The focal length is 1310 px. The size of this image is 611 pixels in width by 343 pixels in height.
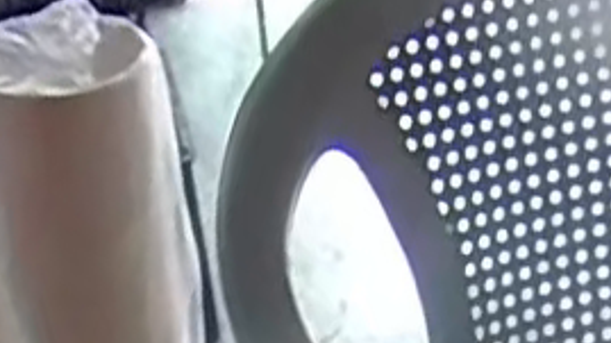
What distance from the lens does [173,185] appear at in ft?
4.020

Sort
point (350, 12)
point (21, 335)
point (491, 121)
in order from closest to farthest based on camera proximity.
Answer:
point (350, 12) → point (491, 121) → point (21, 335)

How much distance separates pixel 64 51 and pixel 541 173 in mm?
448

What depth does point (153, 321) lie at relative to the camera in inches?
49.20

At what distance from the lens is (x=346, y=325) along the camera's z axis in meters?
1.723

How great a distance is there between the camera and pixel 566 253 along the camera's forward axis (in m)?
0.969

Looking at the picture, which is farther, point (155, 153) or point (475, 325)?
point (155, 153)

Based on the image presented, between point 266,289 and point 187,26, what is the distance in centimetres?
164.8

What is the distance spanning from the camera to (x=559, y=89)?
942 millimetres

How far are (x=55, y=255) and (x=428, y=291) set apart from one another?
0.390m

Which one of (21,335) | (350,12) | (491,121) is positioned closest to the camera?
(350,12)

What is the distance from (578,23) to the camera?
925 mm

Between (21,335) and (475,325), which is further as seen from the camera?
(21,335)

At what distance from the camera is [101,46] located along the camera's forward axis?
1.152 metres

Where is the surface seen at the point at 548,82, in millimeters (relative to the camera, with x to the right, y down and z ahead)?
(174, -63, 937)

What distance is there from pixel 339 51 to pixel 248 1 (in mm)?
1585

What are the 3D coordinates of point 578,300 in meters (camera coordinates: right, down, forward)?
(0.207, 0.098, 0.985)

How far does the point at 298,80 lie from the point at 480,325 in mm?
260

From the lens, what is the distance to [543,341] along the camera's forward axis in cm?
98.1

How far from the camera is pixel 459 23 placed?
34.84 inches

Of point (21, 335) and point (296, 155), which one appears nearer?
point (296, 155)

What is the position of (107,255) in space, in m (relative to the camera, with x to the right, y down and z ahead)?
(-0.176, 0.075, 1.179)
